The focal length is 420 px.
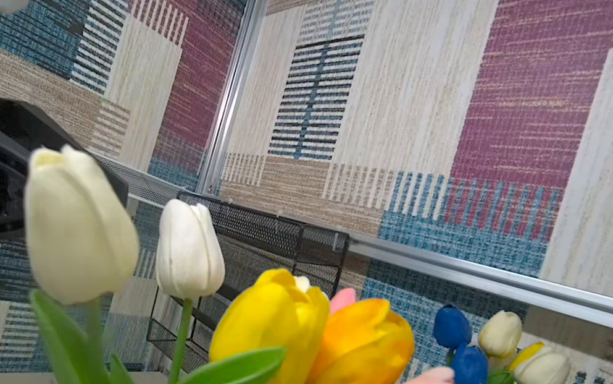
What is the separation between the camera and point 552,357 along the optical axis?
0.431 m

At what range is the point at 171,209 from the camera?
0.194 meters

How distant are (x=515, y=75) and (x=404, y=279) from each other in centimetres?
29.6

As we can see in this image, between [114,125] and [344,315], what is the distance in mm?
756

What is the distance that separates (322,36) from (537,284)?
1.835 ft

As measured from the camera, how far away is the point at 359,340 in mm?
152

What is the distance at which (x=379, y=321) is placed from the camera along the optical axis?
0.155 m

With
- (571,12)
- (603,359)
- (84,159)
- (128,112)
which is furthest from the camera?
(128,112)

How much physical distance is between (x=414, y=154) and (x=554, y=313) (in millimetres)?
272

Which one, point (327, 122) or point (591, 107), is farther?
point (327, 122)

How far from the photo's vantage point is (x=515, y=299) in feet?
1.850

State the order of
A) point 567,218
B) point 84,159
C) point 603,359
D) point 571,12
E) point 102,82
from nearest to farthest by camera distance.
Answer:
point 84,159
point 603,359
point 567,218
point 571,12
point 102,82

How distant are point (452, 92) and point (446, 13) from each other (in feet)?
0.403

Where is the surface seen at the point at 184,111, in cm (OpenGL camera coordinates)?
(-27.5, 16.8, -91.8)

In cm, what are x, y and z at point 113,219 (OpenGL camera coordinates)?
(-6.7, -0.8, -13.4)

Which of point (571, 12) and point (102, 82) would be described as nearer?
point (571, 12)

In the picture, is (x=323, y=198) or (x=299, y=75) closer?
(x=323, y=198)

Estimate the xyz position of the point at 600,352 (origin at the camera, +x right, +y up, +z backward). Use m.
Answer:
(0.321, -0.175, -0.558)

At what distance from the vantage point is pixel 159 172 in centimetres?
88.2

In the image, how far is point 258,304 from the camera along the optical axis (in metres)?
0.141

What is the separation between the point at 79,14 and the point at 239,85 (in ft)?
1.250

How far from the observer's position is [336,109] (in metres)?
0.830

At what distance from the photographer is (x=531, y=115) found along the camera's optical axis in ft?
2.146
